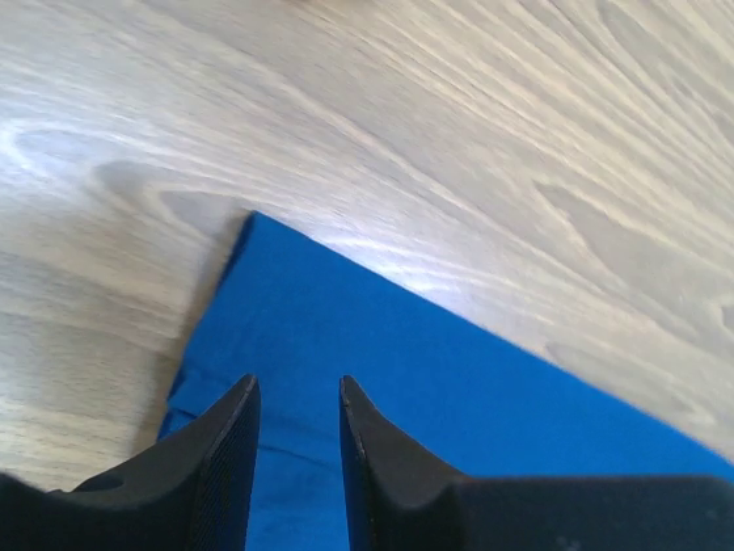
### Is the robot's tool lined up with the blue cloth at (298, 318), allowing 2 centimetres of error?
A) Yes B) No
B

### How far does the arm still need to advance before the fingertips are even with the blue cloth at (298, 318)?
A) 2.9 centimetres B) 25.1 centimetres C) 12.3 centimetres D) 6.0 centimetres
D

